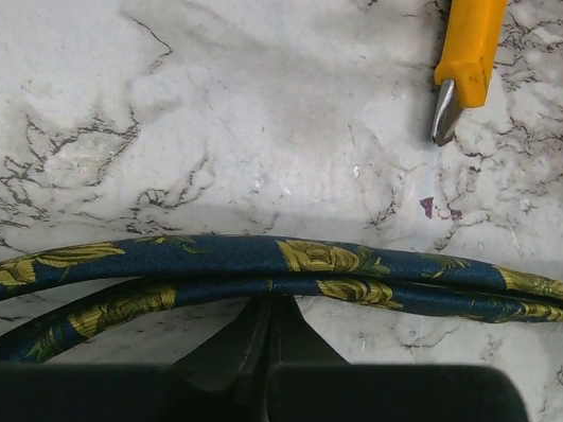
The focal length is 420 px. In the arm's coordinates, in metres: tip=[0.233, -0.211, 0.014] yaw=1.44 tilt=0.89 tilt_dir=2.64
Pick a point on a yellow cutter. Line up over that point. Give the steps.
Yellow cutter: pixel (478, 3)
Going straight down, the gripper lands at: (269, 293)
Error right in the picture ≈ 0.078 m
Error up in the picture ≈ 0.110 m
Picture right, in the arm's axes = (cos(yaw), sin(yaw)) = (cos(1.44), sin(1.44)) = (0.130, 0.991)
Picture up, in the arm's axes = (-sin(yaw), cos(yaw)) = (-0.991, 0.130)
Move = error right × picture right + error up × picture up = 0.078 × (0.130, 0.991) + 0.110 × (-0.991, 0.130) = (-0.099, 0.092) m
New position = tip + move = (0.233, -0.211) + (-0.099, 0.092) = (0.134, -0.119) m
Length of the move = √((-0.099)² + 0.092²) = 0.135 m
Lined up before moving (within 0.02 m)? 0.135 ≥ 0.02, so no
